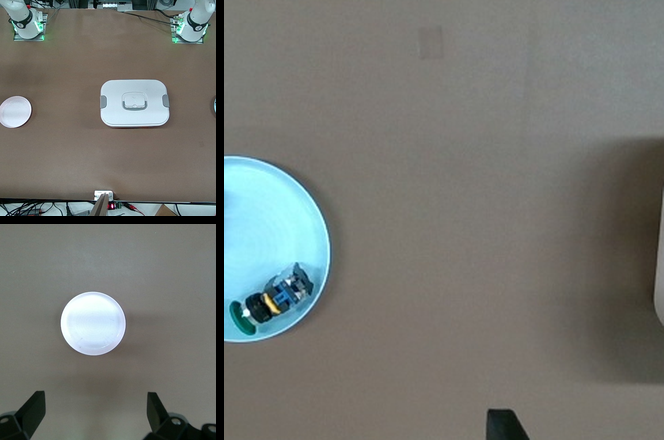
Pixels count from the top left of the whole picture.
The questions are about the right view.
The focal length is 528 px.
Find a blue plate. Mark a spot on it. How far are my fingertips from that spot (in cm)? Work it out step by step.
Where the fingertips would meet: at (334, 423), depth ≈ 16.4 cm
Blue plate: at (296, 198), depth ≈ 51.1 cm
Forward = object depth - fingertip depth = 51.1 - 16.4 = 34.7 cm
Right of the fingertips ≈ -5.9 cm
Down from the fingertips ≈ -8.7 cm
Distance = sqrt(forward^2 + right^2 + down^2) = sqrt(34.7^2 + (-5.9)^2 + (-8.7)^2) = 36.3 cm
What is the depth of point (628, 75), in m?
0.493
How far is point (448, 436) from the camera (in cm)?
55.8
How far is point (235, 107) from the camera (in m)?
0.502
